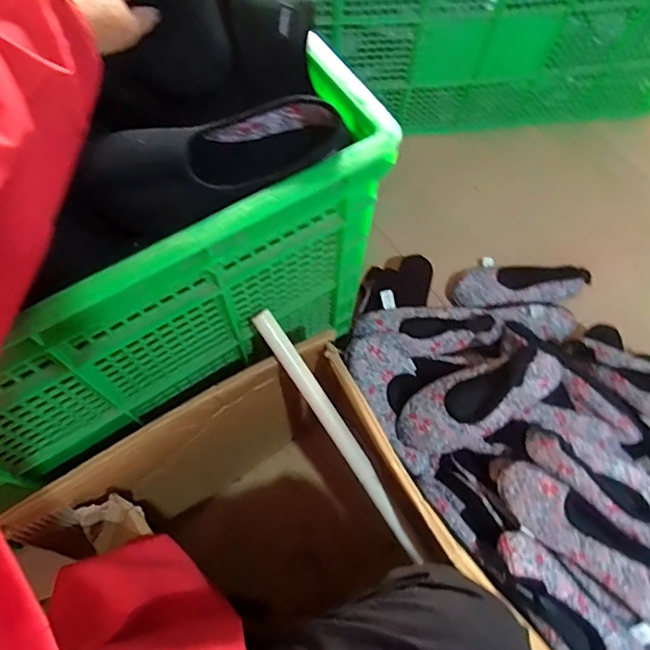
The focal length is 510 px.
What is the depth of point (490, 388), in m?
0.743
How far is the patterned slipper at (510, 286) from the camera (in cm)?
97.5
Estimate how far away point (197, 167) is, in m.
0.418
